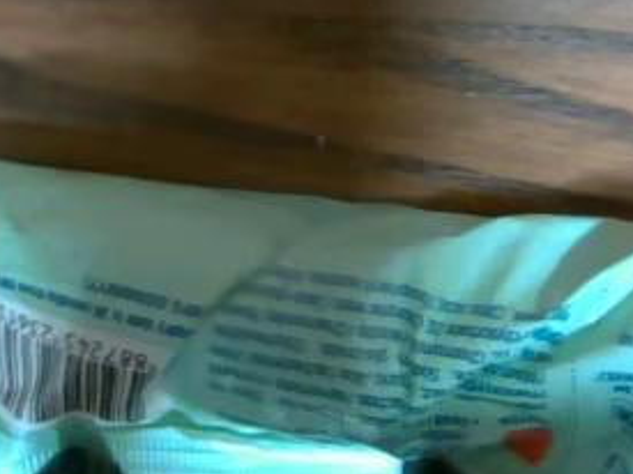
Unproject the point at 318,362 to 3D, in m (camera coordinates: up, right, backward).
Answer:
(-0.015, 0.000, -0.092)

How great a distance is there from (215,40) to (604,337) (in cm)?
5.9

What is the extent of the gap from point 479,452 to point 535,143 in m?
0.039

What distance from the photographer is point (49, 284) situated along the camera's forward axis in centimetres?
9.1

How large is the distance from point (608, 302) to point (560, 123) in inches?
0.89

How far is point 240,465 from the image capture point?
0.092 m

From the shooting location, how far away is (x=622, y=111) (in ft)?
0.308

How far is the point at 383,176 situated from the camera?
0.098m

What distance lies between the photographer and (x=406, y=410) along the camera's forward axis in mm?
93

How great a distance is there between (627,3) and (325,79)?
0.119 ft

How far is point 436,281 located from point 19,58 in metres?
0.060

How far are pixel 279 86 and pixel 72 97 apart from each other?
0.027 meters

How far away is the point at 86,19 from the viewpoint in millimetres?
91

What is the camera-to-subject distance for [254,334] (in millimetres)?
91

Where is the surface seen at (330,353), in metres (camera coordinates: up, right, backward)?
(-0.014, 0.001, -0.092)

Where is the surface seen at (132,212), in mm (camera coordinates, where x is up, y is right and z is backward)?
(3, -23, -93)

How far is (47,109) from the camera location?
96 millimetres

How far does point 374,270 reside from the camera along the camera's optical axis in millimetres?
92
